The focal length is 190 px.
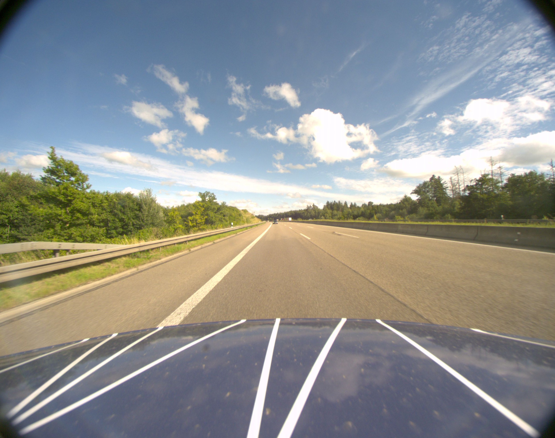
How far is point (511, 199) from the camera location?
55.2m

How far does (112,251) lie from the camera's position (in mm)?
6586

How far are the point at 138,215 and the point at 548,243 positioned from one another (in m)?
48.6

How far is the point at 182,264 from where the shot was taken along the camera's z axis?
25.5ft

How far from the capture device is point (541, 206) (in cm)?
5091

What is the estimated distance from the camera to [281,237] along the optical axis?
57.4 feet

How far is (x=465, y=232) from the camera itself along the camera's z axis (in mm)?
11258

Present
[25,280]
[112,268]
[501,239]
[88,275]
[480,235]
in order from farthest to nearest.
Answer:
[480,235]
[501,239]
[112,268]
[88,275]
[25,280]

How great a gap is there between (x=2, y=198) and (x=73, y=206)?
85.3ft

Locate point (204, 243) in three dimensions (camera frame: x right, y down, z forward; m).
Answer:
(-5.10, 1.54, 13.46)

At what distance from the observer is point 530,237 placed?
8.34 metres

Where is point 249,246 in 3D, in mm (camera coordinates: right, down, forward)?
(-1873, 1588, 12390)

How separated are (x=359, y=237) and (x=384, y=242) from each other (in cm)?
351

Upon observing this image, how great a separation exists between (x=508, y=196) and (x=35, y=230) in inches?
4378

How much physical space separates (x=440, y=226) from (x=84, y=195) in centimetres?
2231

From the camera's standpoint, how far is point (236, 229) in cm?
2738

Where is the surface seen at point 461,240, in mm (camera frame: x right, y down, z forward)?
(10619, 1121, 11334)

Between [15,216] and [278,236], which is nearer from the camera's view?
[278,236]

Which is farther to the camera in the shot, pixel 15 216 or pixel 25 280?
pixel 15 216

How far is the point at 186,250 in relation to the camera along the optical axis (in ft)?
34.9

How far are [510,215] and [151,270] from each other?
85797 millimetres

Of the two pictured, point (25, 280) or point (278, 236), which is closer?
point (25, 280)

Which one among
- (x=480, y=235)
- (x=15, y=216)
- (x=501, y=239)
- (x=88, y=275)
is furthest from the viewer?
(x=15, y=216)
